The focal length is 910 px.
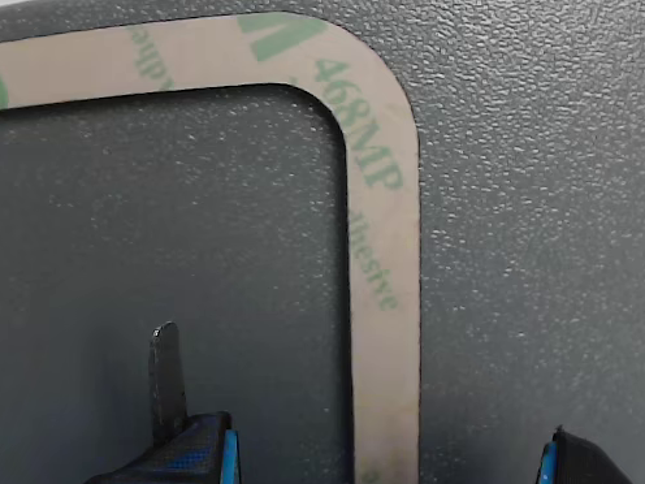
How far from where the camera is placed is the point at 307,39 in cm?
13.3

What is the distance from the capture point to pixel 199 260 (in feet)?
0.48

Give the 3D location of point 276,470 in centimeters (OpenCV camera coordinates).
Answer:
(-0.8, 4.0, 15.4)

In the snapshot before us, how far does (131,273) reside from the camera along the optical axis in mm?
146

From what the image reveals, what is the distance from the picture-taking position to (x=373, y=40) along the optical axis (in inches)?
5.37

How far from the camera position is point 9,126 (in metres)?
0.14

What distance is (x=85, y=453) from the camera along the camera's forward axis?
154 millimetres

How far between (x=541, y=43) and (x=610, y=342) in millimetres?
53

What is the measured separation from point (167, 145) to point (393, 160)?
0.04 metres

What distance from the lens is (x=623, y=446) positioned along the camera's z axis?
153mm

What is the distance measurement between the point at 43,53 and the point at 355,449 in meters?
0.08

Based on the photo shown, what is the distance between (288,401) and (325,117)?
0.05 m

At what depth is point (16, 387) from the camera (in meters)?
0.15

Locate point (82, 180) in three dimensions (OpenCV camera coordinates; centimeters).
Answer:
(-3.9, -1.0, 14.2)

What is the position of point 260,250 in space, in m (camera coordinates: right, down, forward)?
(-0.010, 0.001, 0.144)

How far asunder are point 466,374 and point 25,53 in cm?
9.0

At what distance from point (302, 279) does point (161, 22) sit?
4.7 centimetres

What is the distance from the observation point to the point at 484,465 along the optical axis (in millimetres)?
153
